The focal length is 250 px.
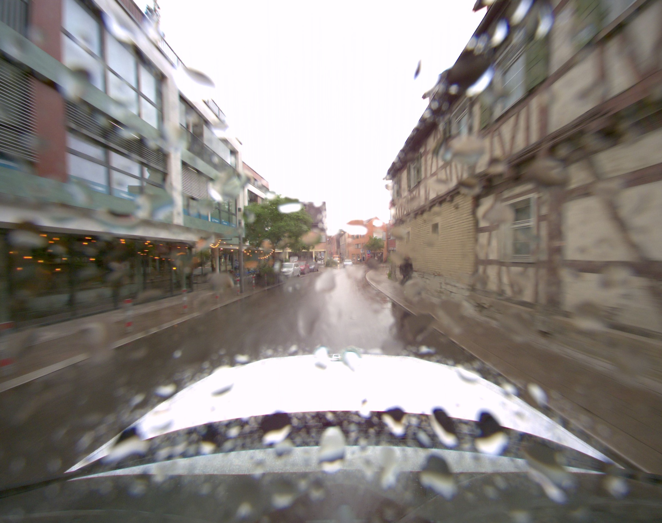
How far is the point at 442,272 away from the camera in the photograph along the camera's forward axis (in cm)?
878

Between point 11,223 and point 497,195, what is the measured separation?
423 inches

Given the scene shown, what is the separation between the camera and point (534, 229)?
4.80m

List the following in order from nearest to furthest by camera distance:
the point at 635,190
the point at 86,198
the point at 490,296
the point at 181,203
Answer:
the point at 635,190, the point at 490,296, the point at 86,198, the point at 181,203

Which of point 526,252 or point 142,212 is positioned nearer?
point 526,252

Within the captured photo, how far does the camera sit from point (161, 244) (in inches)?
518

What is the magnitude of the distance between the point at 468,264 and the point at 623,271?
12.5ft

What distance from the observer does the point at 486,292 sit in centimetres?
624

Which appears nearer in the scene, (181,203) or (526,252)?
(526,252)

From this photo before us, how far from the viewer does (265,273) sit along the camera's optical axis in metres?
17.0

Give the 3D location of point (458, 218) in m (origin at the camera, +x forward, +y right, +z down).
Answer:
(7.57, 3.76, -1.25)

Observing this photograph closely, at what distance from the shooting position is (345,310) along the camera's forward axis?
757 centimetres

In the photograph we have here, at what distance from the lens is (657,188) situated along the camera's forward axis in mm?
2922

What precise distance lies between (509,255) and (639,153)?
9.31ft

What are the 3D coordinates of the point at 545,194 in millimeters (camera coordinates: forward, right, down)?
(4529, 3838, -1187)

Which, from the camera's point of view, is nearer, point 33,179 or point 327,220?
point 33,179

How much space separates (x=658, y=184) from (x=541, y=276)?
6.81 ft

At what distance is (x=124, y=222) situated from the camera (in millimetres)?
7862

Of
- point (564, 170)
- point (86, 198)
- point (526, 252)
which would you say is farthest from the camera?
point (86, 198)

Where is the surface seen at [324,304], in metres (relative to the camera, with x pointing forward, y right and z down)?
(8.84, -0.41, 1.55)

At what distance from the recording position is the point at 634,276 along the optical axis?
3.15 metres

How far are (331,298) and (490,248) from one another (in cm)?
588

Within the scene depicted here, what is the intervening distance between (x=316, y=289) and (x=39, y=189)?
9.89m
